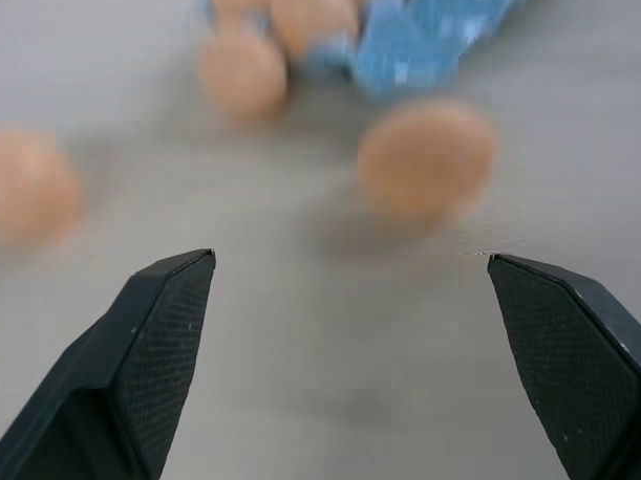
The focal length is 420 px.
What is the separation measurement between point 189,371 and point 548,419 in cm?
6.9

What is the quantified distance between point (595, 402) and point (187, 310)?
0.073m

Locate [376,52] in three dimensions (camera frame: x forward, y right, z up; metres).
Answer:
(0.185, 0.025, 0.085)

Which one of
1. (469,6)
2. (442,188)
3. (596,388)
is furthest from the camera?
(469,6)

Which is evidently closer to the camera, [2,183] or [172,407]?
[172,407]

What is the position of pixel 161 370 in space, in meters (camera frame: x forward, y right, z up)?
(0.069, -0.027, -0.022)

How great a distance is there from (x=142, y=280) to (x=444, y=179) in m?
0.106

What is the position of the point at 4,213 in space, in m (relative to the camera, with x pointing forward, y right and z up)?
(0.158, -0.122, 0.010)

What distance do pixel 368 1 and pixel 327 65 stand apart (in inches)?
1.63

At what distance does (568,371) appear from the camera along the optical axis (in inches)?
2.76

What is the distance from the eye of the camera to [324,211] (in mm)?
161

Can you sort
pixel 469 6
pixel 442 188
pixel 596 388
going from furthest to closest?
pixel 469 6
pixel 442 188
pixel 596 388

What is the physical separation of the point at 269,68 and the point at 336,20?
0.122ft

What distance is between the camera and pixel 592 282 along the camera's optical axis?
2.92 inches

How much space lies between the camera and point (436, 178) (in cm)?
14.4

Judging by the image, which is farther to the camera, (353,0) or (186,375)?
(353,0)

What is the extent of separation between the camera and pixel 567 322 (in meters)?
0.071

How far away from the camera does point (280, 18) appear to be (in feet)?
0.655

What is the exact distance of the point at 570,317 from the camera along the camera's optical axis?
70mm

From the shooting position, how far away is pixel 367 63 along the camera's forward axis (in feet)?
0.606

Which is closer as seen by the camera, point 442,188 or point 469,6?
point 442,188

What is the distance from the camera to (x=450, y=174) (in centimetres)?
14.2
